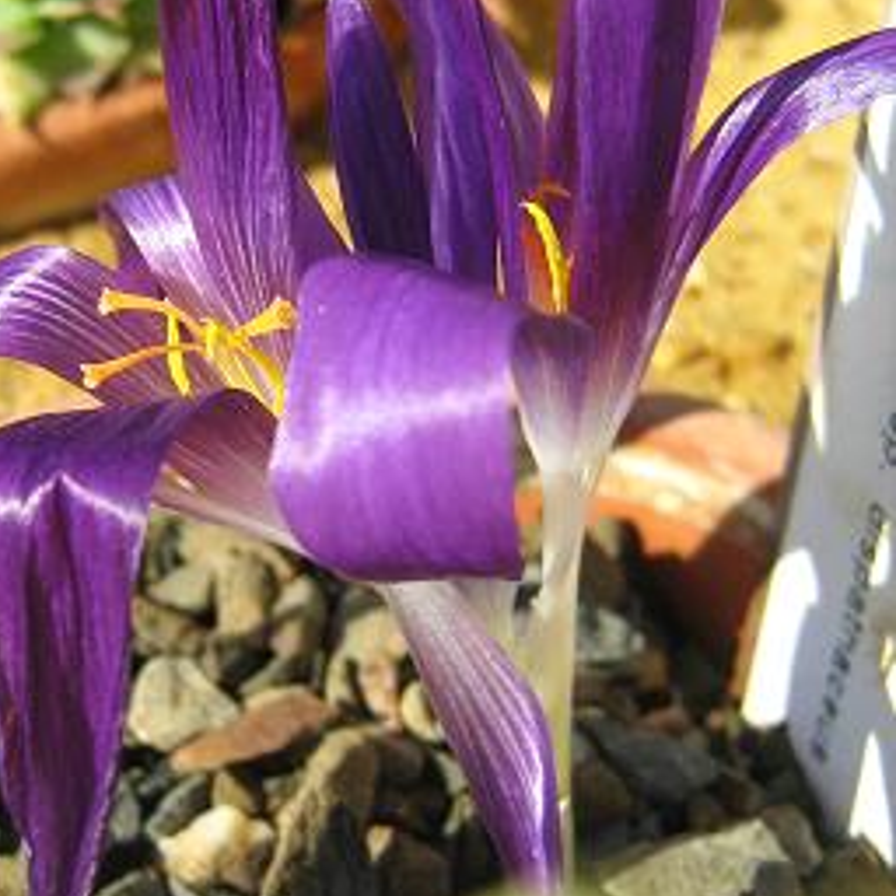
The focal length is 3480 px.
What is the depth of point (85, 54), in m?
0.411
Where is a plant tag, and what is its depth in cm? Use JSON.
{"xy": [845, 533], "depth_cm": 28.0}
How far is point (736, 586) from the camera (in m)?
0.315
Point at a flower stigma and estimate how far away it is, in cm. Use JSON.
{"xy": [204, 348], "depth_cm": 24.4}
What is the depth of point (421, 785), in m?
0.304
